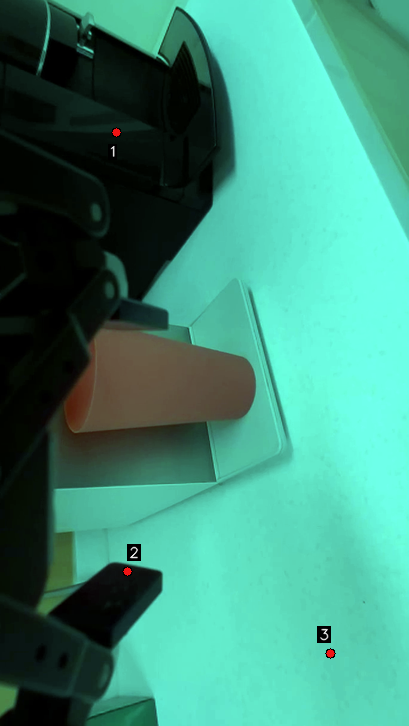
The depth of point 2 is 15 centimetres.
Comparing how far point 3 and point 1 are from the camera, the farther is point 1.
